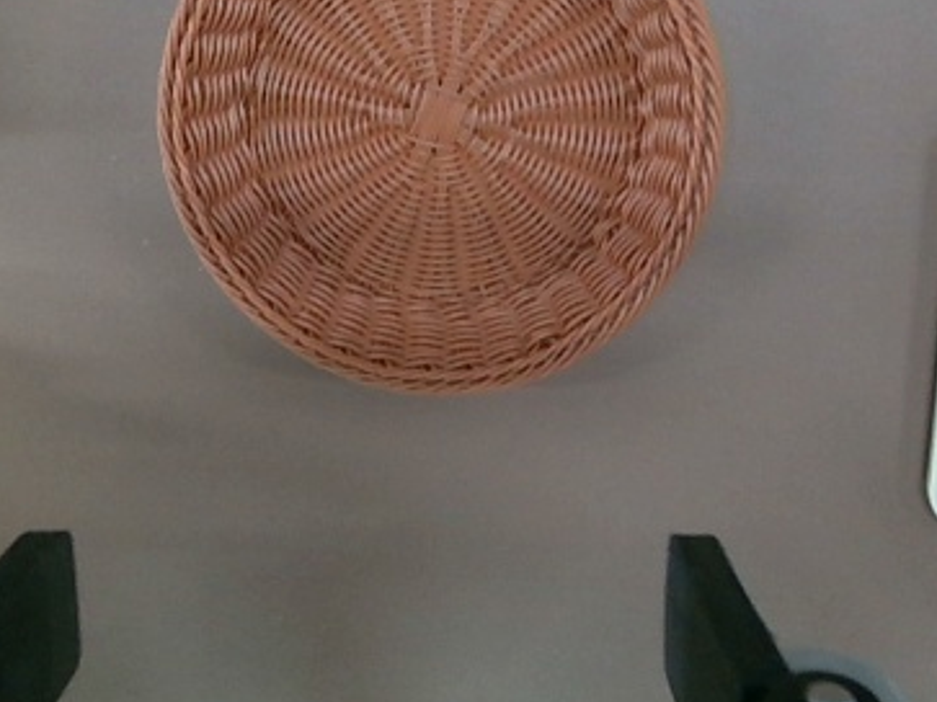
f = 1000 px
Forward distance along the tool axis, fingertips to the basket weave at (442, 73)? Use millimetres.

408

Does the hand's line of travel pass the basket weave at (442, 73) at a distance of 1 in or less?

No

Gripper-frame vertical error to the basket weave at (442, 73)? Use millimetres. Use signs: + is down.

-71

